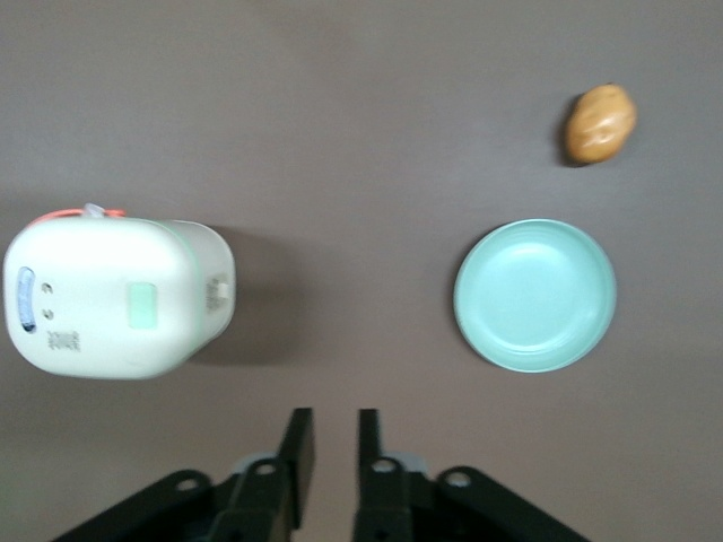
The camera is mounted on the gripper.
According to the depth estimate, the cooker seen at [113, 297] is 16 inches from the camera.
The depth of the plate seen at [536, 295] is 22 inches.
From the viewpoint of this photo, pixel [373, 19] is 21 inches away.
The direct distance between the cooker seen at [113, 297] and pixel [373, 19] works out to 17 inches.
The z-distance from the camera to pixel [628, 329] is 23 inches.
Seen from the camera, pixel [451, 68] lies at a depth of 21 inches.
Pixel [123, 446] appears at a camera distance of 24 inches.
